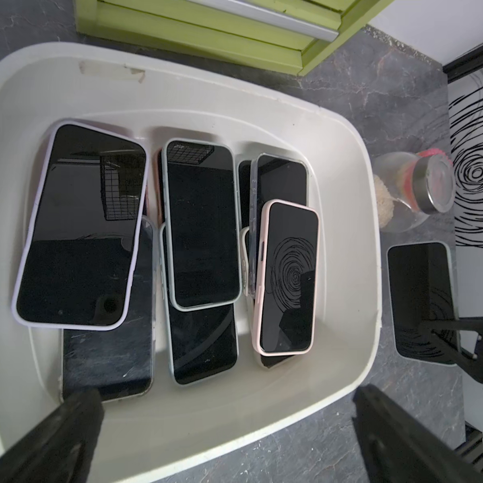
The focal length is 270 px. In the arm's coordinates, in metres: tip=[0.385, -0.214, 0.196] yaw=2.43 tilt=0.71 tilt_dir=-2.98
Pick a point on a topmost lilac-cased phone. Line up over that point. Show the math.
Topmost lilac-cased phone: at (82, 226)
Where the gripper would land: (137, 316)
Offset right in the image ≈ -0.044 m
Offset up in the image ≈ 0.070 m
Image right, in the arm's axes = (cos(yaw), sin(yaw)) = (cos(2.43), sin(2.43)) = (-0.757, 0.653)
Image up, in the arm's axes = (-sin(yaw), cos(yaw)) = (-0.653, -0.757)
Move = offset right × image right + offset up × image up = -0.044 × (-0.757, 0.653) + 0.070 × (-0.653, -0.757) = (-0.012, -0.082) m
Goal = tip + move = (0.385, -0.214) + (-0.012, -0.082) = (0.373, -0.296) m
Length of the move = √((-0.012)² + (-0.082)²) = 0.083 m
Lined up already (within 0.02 m)? 0.083 ≥ 0.02, so no
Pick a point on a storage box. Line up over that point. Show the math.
Storage box: at (1, 168)
Where the gripper would land: (137, 316)
Offset right in the image ≈ -0.090 m
Offset up in the image ≈ 0.100 m
Image right, in the arm's axes = (cos(yaw), sin(yaw)) = (cos(2.43), sin(2.43)) = (-0.757, 0.653)
Image up, in the arm's axes = (-sin(yaw), cos(yaw)) = (-0.653, -0.757)
Move = offset right × image right + offset up × image up = -0.090 × (-0.757, 0.653) + 0.100 × (-0.653, -0.757) = (0.003, -0.134) m
Goal = tip + move = (0.385, -0.214) + (0.003, -0.134) = (0.388, -0.348) m
Length of the move = √(0.003² + (-0.134)²) = 0.134 m
Lined up already (within 0.02 m)? 0.134 ≥ 0.02, so no
